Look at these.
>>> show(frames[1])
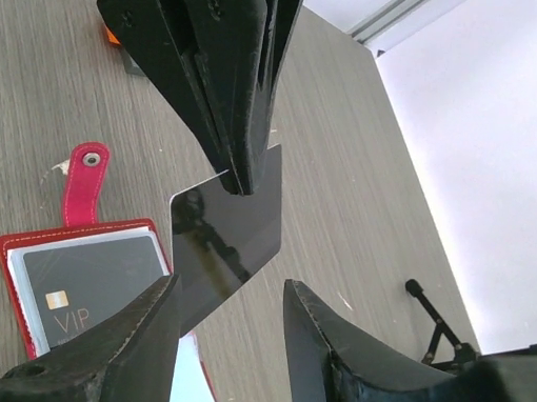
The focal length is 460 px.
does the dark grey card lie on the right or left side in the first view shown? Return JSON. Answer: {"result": "left"}
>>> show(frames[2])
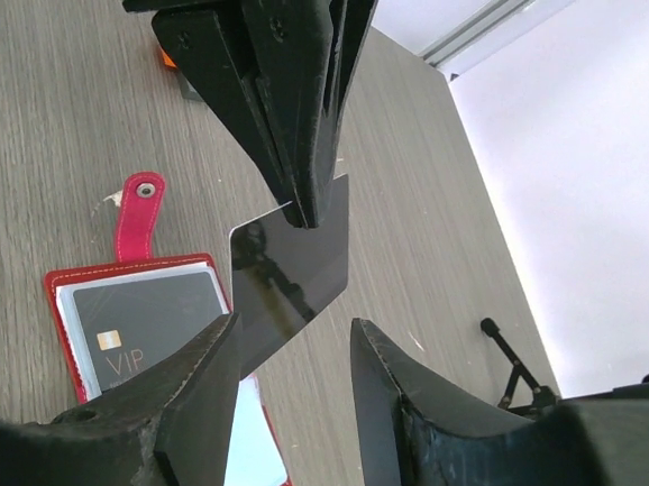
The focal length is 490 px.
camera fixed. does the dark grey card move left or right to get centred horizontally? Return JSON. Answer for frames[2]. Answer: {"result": "right"}
